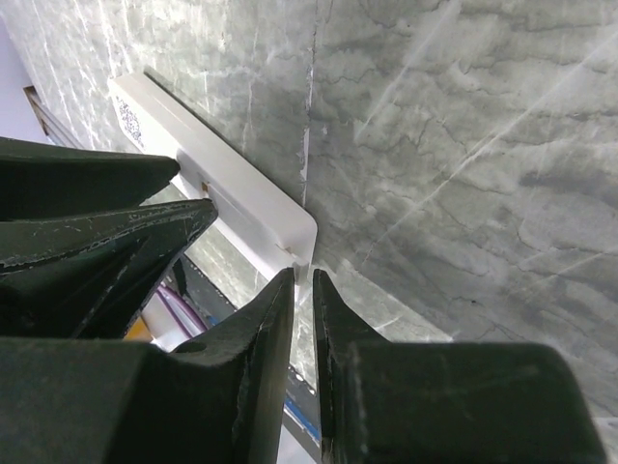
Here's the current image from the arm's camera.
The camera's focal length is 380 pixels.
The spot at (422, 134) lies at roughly 103 millimetres from the camera.
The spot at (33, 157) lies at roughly 135 millimetres from the camera.
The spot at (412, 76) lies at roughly 97 millimetres from the camera.
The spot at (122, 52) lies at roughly 225 millimetres from the camera.
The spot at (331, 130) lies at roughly 128 millimetres from the camera.
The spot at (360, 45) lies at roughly 104 millimetres from the camera.
